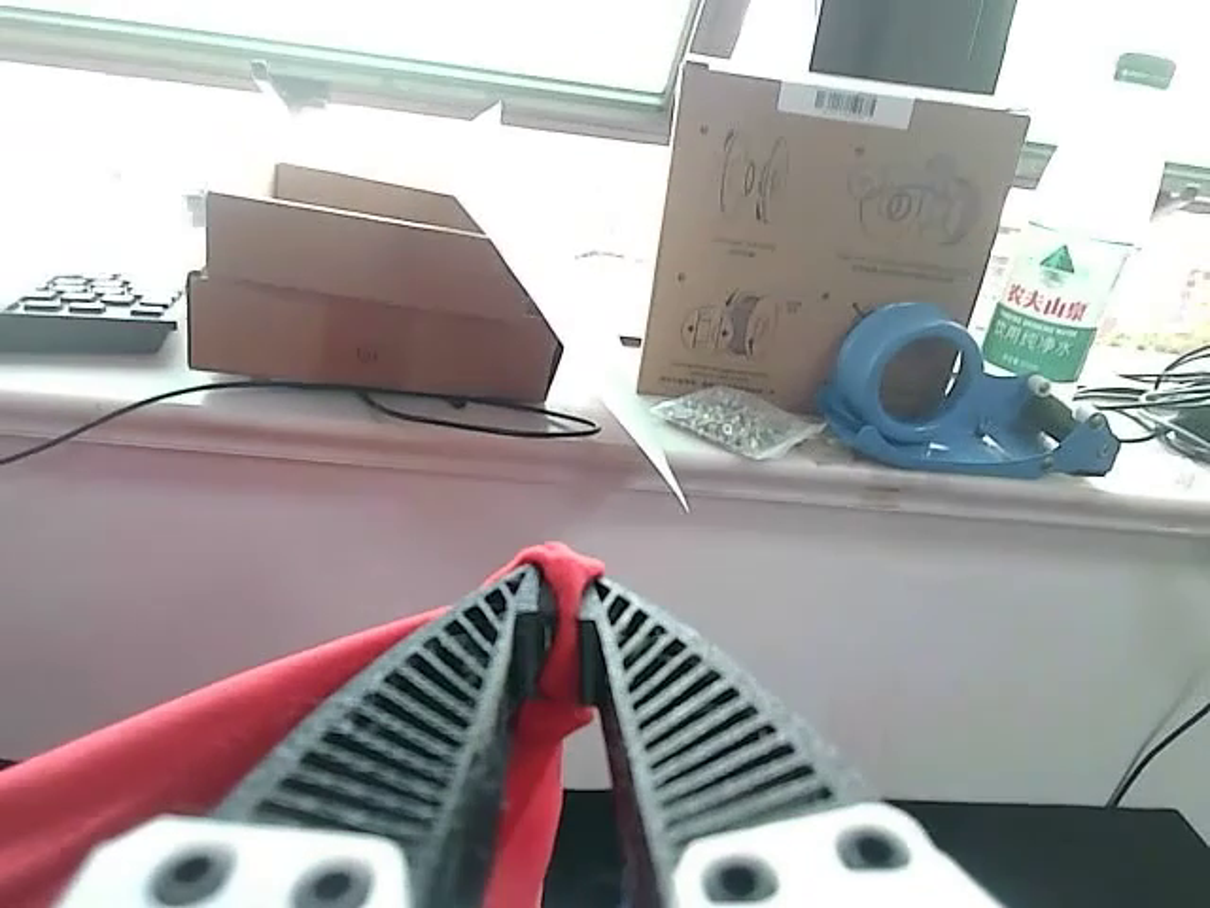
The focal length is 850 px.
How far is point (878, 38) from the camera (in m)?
0.530
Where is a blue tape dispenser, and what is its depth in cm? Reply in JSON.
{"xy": [997, 424], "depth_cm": 49.6}
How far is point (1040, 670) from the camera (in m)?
0.534
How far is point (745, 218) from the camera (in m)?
0.455
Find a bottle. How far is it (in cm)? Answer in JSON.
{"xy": [1099, 188], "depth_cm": 48.4}
